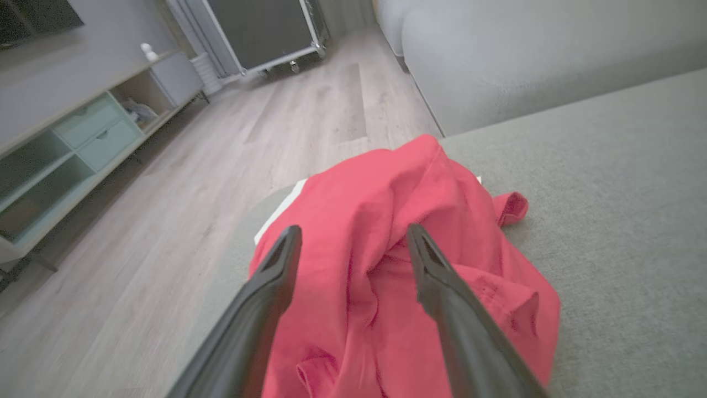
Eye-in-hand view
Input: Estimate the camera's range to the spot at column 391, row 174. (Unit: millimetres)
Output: I'd estimate 157 mm.
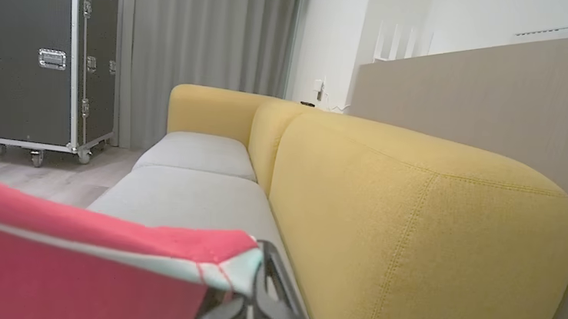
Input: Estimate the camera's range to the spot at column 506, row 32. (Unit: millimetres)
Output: I'd estimate 1280 mm.
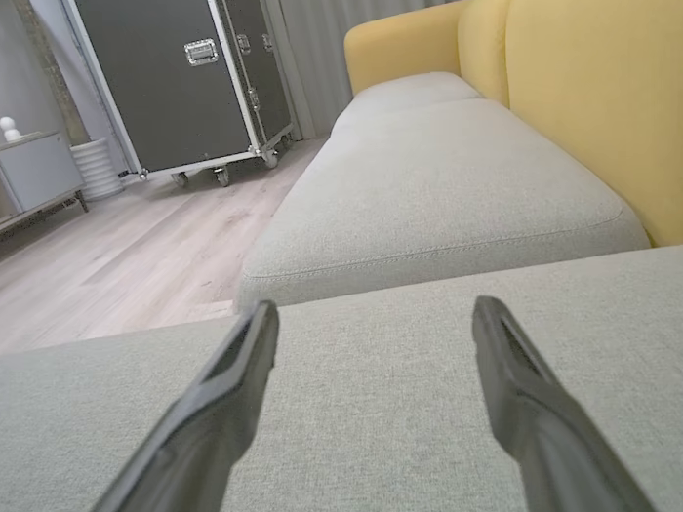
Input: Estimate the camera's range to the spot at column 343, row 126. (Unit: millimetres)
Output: I'd estimate 1686 mm.
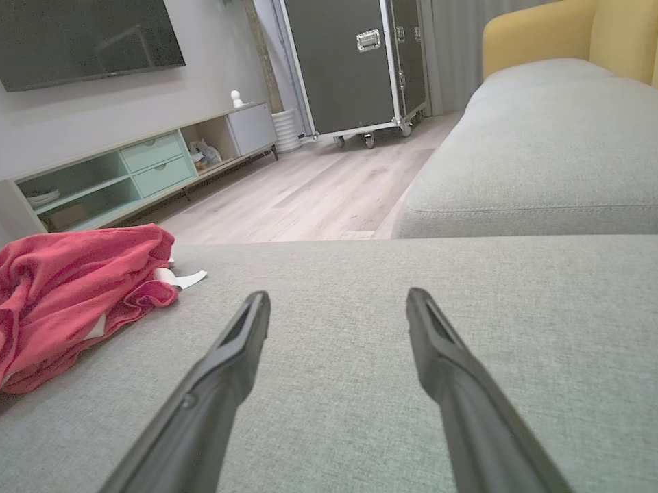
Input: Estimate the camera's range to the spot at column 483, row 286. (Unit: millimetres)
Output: I'd estimate 257 mm.
